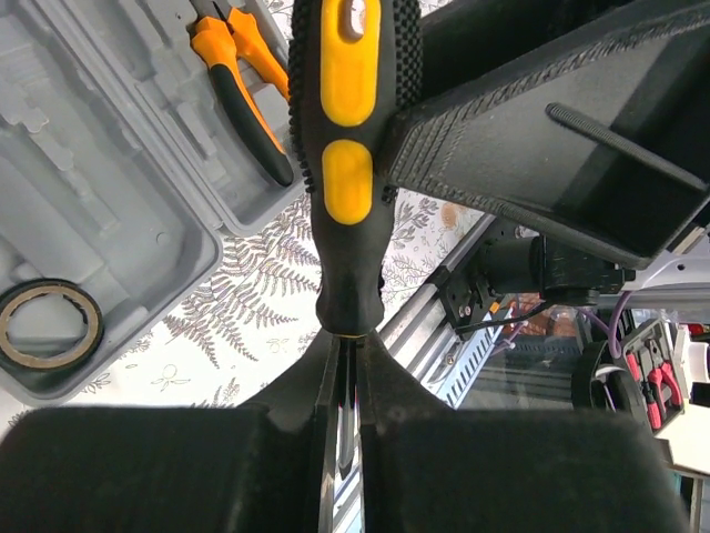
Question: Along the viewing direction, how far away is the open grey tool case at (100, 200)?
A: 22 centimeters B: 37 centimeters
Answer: A

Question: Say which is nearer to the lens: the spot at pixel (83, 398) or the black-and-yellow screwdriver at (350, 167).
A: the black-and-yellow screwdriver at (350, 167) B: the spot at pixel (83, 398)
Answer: A

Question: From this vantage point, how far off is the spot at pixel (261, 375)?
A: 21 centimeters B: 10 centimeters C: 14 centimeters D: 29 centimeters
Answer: D

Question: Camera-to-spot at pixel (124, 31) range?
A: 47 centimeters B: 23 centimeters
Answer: B

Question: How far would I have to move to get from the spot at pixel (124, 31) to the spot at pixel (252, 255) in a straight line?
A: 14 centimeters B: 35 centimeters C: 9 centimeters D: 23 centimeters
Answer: A

